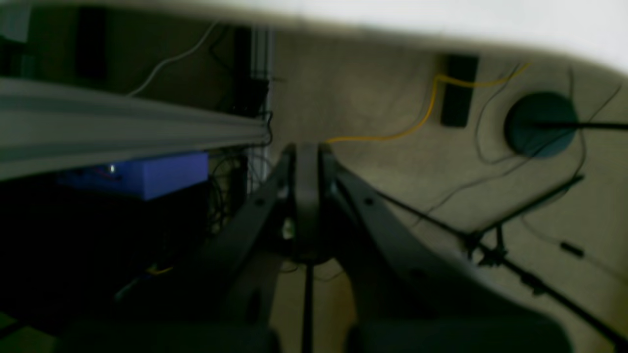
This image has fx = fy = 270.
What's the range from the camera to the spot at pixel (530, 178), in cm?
92.1 cm
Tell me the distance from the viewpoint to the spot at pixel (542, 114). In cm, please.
87.0 cm
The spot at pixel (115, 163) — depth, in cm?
25.3 cm
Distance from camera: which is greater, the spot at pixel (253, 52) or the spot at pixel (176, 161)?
the spot at pixel (253, 52)
